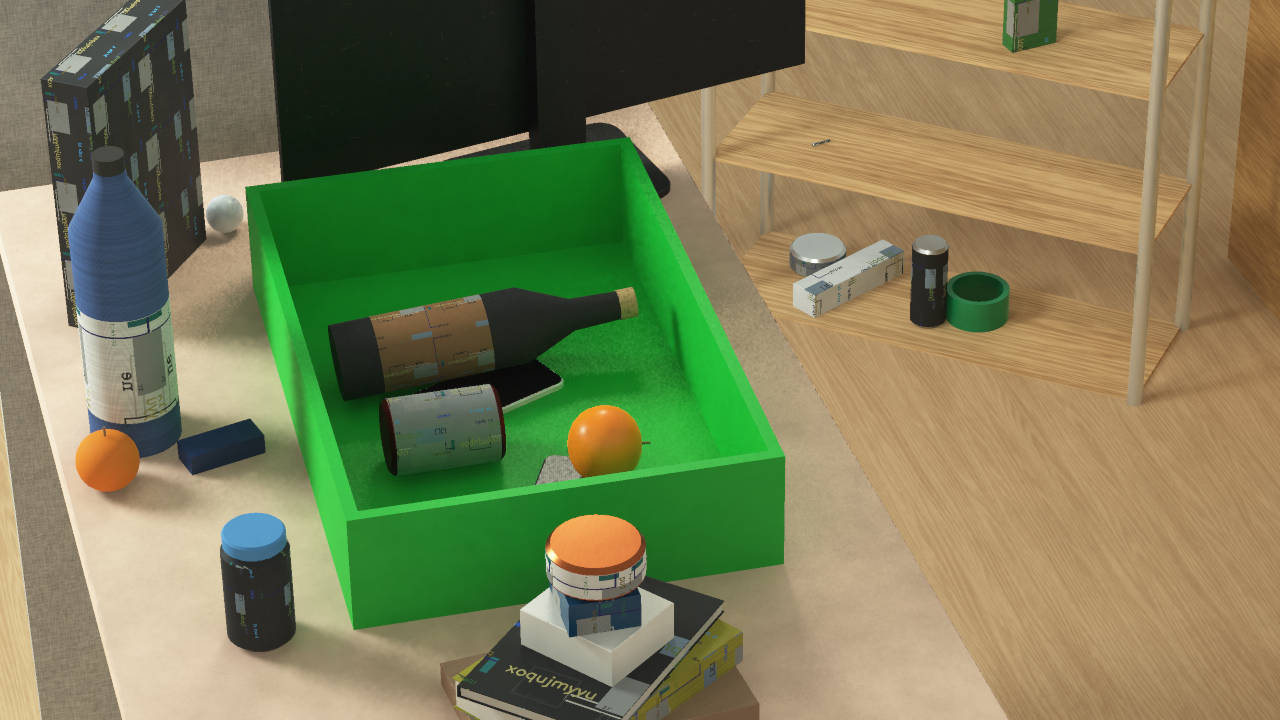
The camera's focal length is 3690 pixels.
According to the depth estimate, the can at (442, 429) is 3.46 m from the camera.
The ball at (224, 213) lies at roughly 3.86 m from the camera.
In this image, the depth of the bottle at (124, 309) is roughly 3.44 m.
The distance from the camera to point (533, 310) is 3.60 m.
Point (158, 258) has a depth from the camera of 3.44 m.
